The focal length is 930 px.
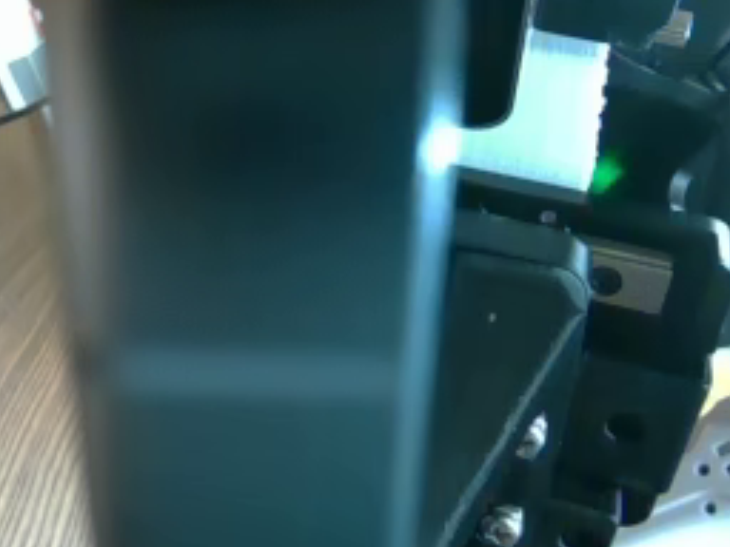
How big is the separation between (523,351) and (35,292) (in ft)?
1.342

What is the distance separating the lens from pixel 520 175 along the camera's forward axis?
0.153 m

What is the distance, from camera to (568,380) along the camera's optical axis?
0.141 m

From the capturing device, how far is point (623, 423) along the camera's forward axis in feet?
0.560

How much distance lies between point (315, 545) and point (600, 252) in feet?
0.363

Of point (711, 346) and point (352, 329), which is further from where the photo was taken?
point (711, 346)

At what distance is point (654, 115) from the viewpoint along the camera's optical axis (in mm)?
227

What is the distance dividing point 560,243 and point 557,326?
0.019 metres

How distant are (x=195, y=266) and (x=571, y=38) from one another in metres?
0.105

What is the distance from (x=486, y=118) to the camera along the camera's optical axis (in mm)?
126

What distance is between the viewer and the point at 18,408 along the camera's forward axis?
434mm

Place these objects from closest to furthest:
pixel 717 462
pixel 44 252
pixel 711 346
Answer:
pixel 711 346, pixel 717 462, pixel 44 252

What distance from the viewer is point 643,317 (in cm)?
15.8

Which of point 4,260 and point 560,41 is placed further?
point 4,260

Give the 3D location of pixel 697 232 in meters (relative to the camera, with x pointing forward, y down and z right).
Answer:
(0.153, -0.007, 0.053)

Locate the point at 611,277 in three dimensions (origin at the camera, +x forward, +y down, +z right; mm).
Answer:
(156, 0, 40)

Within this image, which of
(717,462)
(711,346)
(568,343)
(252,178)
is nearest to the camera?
(252,178)

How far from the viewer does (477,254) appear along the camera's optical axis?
14.1 cm

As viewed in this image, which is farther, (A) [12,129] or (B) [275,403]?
(A) [12,129]

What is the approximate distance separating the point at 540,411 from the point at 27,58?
47.8 cm

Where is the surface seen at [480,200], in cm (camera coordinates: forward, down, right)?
(15.3, -1.2, 1.9)

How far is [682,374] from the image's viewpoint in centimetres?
16.2

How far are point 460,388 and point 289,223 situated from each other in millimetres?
86
